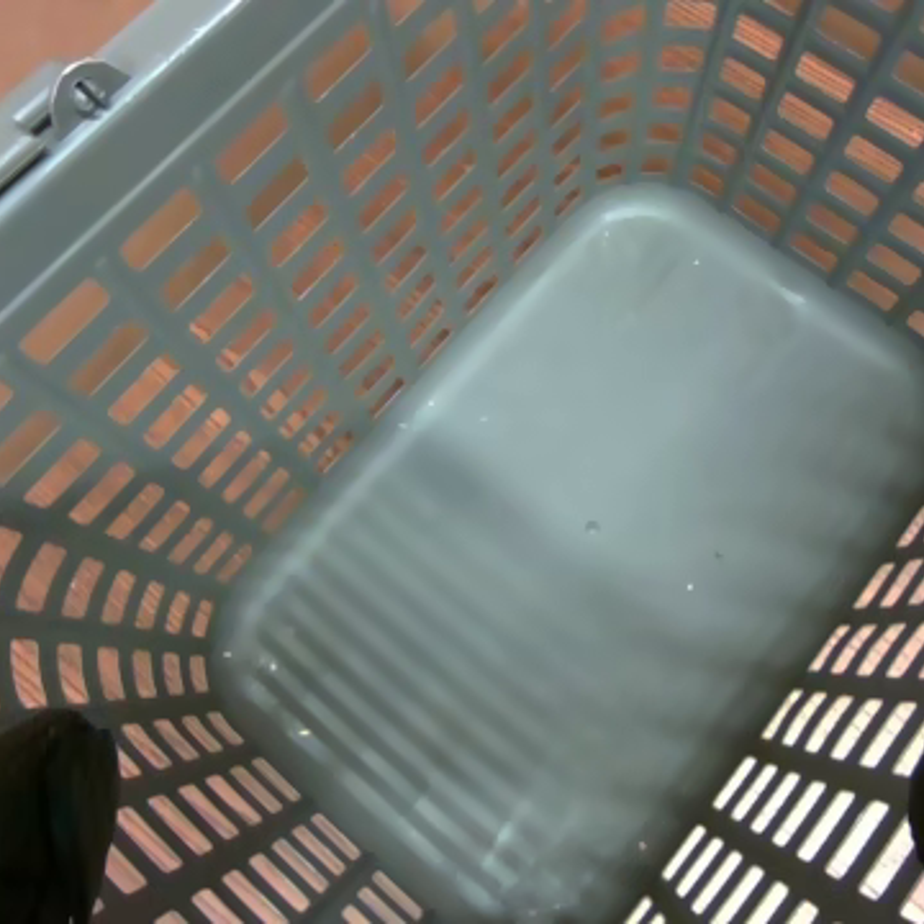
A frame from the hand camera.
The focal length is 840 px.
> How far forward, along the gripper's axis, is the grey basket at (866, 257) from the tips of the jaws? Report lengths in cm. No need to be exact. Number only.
30
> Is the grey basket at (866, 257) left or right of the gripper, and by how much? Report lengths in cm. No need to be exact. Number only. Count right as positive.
+16
